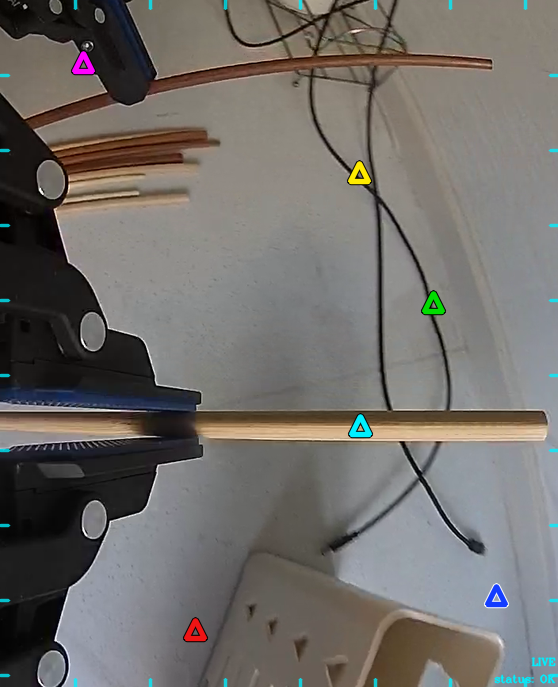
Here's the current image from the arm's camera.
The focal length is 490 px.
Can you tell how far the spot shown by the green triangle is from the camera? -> around 42.6 cm
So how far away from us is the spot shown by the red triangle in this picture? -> around 28.0 cm
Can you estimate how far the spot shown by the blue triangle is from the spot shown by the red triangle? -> around 28.1 cm
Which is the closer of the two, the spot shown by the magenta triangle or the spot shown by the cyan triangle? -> the spot shown by the cyan triangle
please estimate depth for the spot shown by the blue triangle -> around 37.5 cm
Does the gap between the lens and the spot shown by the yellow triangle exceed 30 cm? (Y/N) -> Y
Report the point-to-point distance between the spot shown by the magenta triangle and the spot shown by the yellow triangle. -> around 27.6 cm
